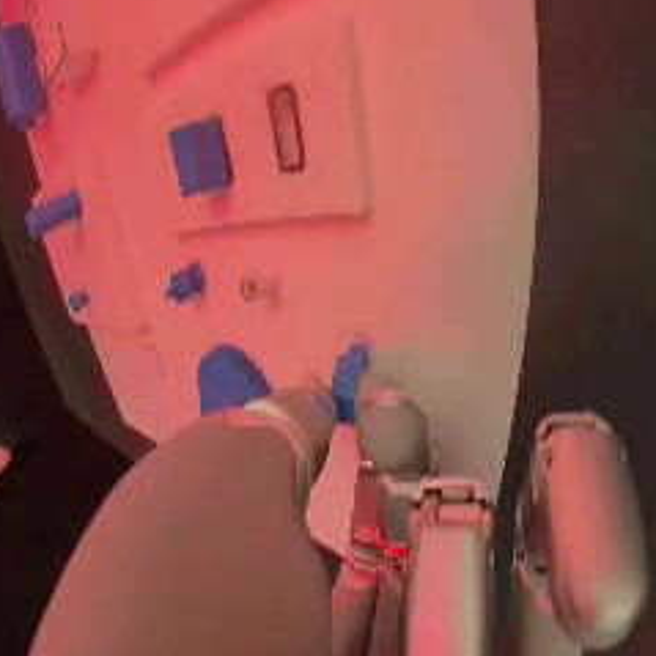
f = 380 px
Q: In this picture, how far from the camera is the surface at x=558, y=223? Report lengths in inches.
A: 3.8 inches
Q: Would you say the surface at x=328, y=284 sits under 14 inches away from the camera?
A: yes
Q: what is distance between the surface at x=336, y=498 and the surface at x=212, y=226
Report lengths in inches.
A: 5.1 inches
Q: What depth would a depth sensor at the camera report for the surface at x=336, y=498? Report lengths in inches.
A: 7.6 inches
Q: The surface at x=212, y=226 is how far from the camera? Report lengths in inches.
A: 6.5 inches
